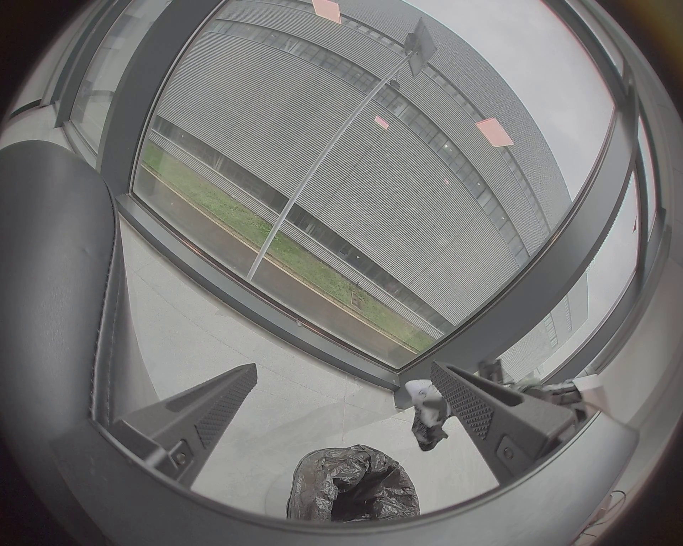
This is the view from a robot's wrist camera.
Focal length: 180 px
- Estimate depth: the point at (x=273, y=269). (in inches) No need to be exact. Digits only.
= 23
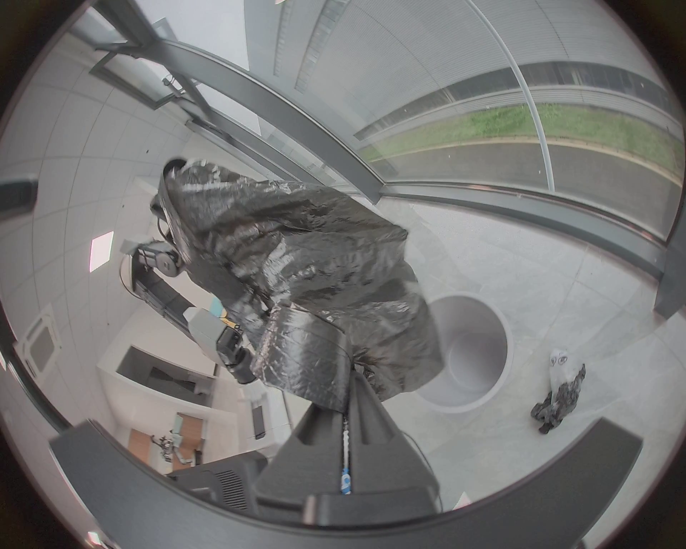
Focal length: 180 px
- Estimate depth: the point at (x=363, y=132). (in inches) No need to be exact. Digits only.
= 30
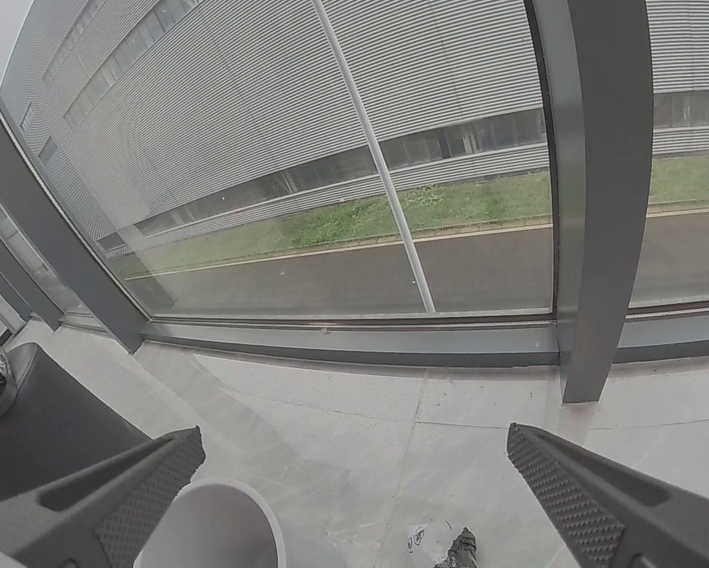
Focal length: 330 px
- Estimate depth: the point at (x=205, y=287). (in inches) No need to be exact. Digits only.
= 36
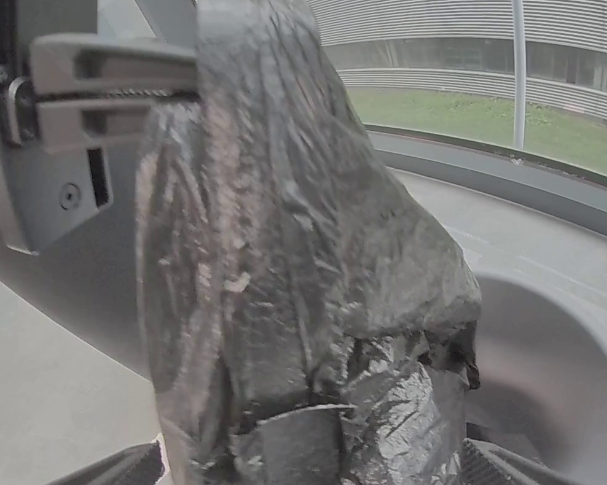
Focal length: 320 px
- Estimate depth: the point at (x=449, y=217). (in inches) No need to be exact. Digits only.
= 22
